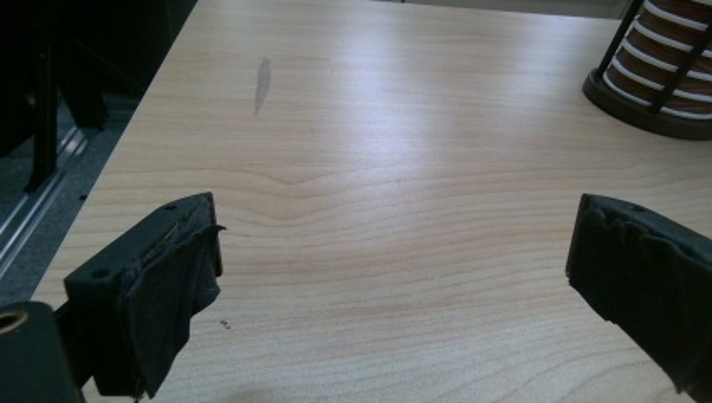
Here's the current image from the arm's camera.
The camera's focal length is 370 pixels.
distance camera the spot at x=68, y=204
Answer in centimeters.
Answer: 102.4 centimeters
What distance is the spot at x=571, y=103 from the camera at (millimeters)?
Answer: 296 millimeters
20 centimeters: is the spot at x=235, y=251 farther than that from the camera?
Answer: No
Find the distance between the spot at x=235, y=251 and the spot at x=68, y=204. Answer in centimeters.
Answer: 116.0 centimeters
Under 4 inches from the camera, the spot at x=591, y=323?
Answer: No
